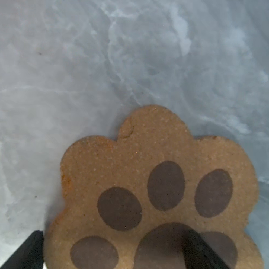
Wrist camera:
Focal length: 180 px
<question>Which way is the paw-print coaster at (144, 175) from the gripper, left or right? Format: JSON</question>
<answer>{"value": "right"}</answer>
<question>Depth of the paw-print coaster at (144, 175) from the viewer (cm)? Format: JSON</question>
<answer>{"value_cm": 9.3}</answer>
